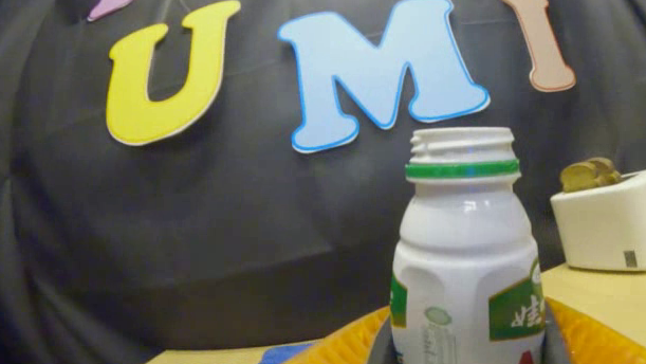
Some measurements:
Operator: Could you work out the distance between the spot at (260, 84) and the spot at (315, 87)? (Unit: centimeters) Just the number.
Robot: 11.2
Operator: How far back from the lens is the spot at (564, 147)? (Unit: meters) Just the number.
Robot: 0.598
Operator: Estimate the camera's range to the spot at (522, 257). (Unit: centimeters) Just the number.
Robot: 8.4
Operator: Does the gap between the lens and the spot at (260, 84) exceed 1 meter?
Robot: Nope.
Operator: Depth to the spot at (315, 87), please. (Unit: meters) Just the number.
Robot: 0.626
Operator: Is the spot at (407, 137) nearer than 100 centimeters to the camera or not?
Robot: Yep.
